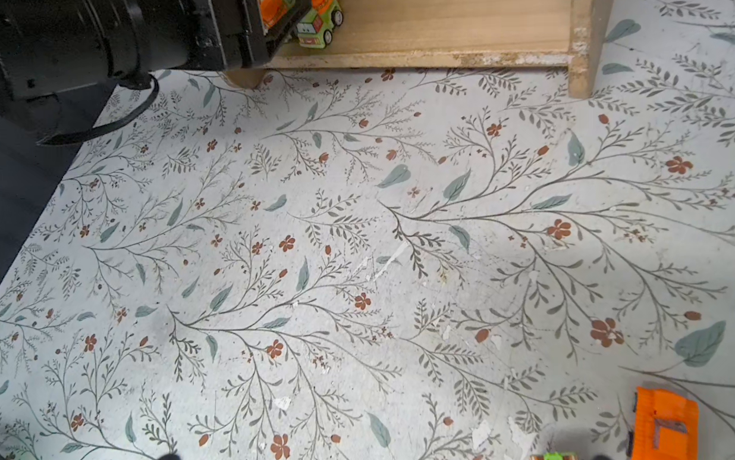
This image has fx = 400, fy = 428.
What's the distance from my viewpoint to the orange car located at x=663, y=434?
The orange car located at x=663, y=434 is at a depth of 19.3 cm.
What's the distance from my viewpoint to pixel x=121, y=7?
Pixel x=121, y=7 is at a depth of 24.2 cm.
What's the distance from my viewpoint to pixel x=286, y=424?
Pixel x=286, y=424 is at a depth of 31.6 cm.
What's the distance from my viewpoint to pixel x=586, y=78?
Pixel x=586, y=78 is at a depth of 29.0 cm.
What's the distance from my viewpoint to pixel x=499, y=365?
Pixel x=499, y=365 is at a depth of 27.0 cm.
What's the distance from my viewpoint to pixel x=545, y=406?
Pixel x=545, y=406 is at a depth of 24.9 cm.
